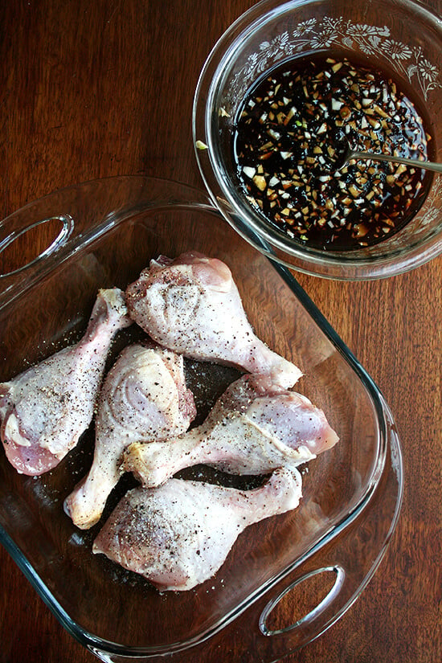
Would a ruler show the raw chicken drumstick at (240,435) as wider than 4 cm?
yes

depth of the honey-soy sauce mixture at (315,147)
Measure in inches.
around 21.1 in

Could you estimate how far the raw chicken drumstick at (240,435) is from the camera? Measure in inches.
around 22.2 in

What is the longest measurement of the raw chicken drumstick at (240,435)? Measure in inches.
around 5.0 in

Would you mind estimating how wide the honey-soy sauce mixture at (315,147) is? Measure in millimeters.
around 120 mm

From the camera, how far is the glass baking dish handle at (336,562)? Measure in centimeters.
around 56.7 cm

